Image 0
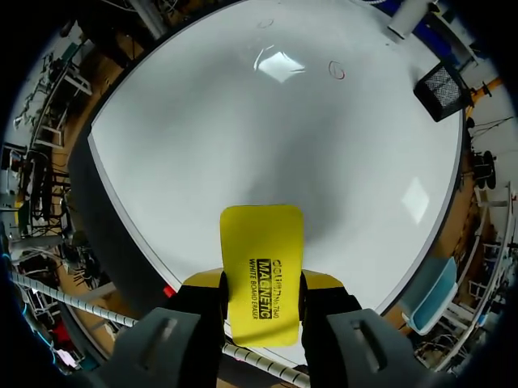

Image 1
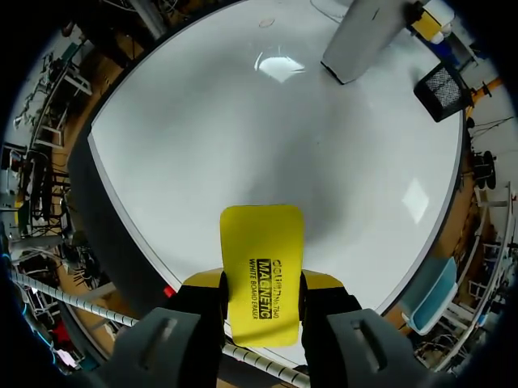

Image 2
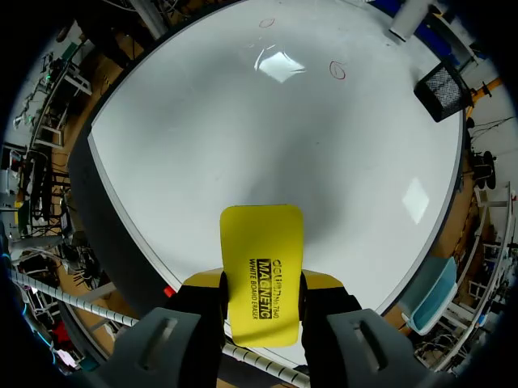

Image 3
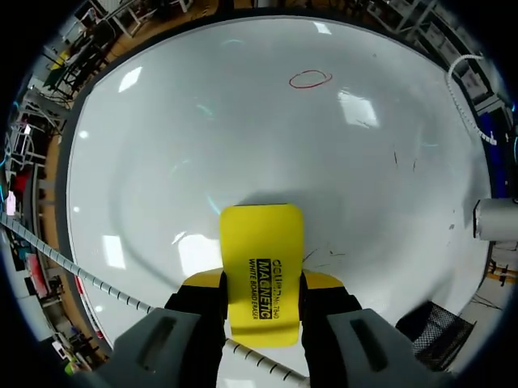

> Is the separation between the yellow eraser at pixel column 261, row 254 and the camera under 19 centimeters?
Yes.
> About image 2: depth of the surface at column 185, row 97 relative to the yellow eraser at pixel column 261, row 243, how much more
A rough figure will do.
9 centimeters.
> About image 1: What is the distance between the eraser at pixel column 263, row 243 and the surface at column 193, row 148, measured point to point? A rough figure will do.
14 centimeters.
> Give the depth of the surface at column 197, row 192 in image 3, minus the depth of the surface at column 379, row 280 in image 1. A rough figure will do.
-3 centimeters.
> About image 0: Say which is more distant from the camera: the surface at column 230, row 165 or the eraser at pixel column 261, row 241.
The surface at column 230, row 165.
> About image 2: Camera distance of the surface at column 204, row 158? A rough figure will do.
17 centimeters.
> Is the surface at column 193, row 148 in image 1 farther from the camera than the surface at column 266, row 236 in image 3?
Yes.
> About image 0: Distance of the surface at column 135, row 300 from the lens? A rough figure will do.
17 centimeters.
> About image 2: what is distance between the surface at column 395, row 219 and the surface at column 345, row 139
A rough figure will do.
11 centimeters.
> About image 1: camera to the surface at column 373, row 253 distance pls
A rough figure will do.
16 centimeters.
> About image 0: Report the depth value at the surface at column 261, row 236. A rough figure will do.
9 centimeters.
